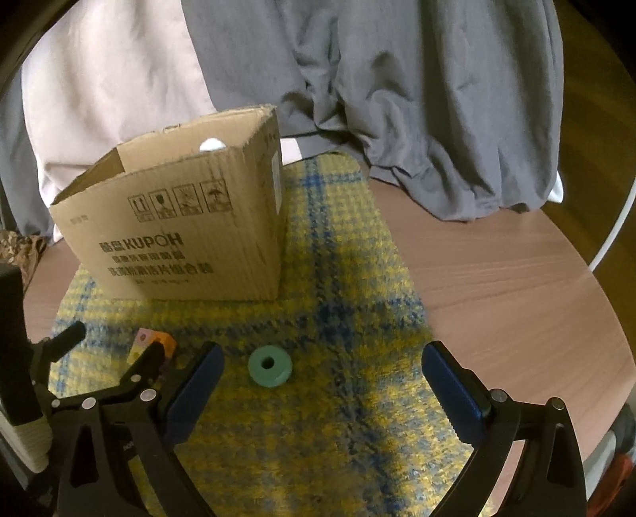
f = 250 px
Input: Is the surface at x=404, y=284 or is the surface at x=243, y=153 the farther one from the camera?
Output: The surface at x=404, y=284.
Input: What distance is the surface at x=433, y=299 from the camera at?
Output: 234 mm.
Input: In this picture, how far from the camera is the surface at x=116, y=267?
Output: 184 mm.
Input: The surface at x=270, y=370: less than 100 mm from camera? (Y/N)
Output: N.
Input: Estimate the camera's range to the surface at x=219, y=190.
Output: 135 mm.
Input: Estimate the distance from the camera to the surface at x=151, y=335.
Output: 183 mm.
